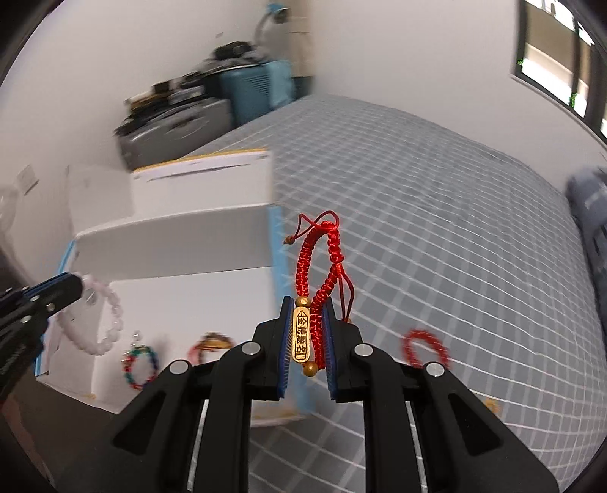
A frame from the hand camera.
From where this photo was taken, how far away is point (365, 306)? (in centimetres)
32.0 cm

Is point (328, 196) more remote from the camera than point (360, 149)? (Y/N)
N

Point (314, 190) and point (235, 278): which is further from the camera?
point (314, 190)

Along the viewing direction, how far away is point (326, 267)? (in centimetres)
36.5 cm

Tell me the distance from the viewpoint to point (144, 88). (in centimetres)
59.9 cm

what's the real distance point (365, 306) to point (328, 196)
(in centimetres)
27.8 cm

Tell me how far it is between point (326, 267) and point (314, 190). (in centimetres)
22.9 cm

